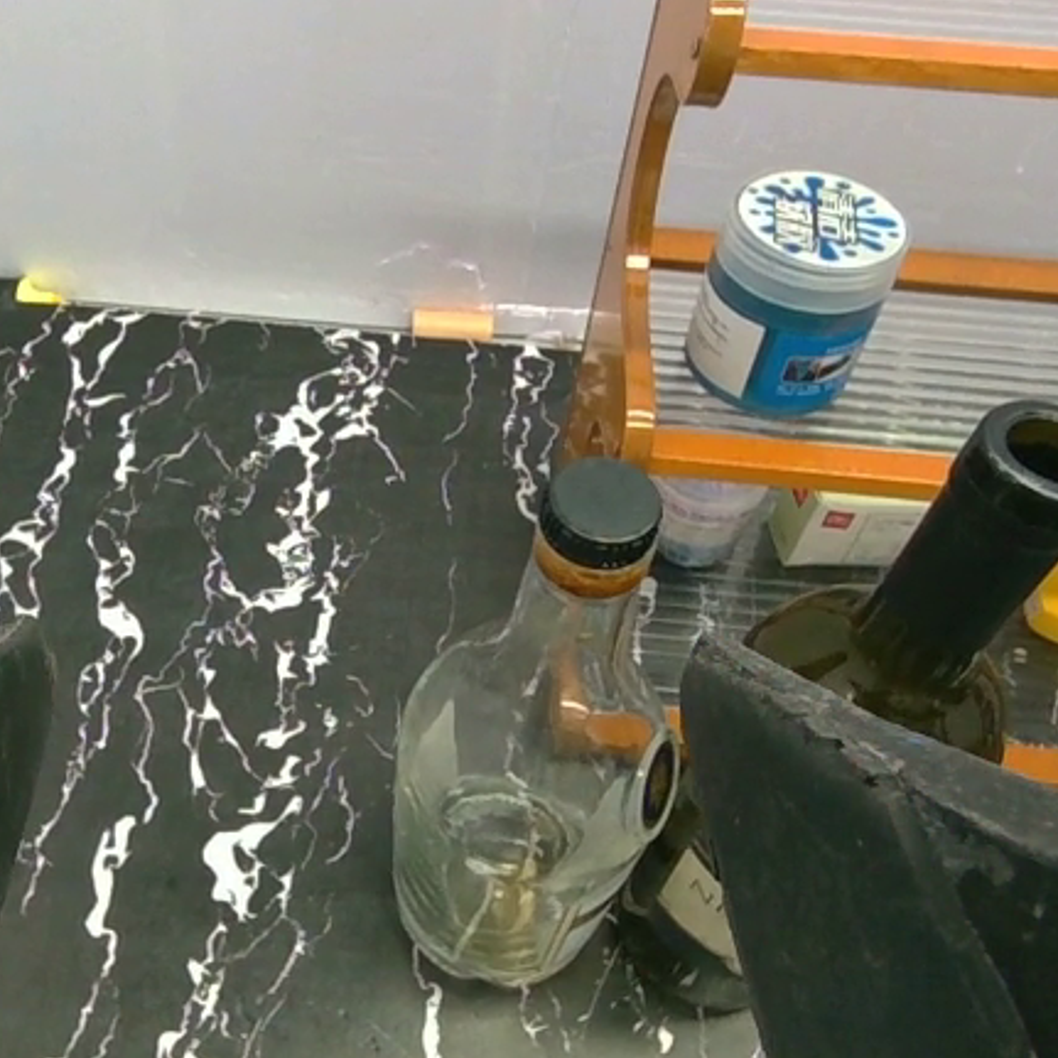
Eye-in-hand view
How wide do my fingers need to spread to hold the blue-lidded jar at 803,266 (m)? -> 0.06 m
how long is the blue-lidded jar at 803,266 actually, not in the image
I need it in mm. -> 91 mm
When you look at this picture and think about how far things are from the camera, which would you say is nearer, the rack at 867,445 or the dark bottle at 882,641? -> the dark bottle
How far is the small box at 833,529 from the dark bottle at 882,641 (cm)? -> 26 cm
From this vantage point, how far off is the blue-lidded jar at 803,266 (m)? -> 0.36 m
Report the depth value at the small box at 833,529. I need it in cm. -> 50 cm
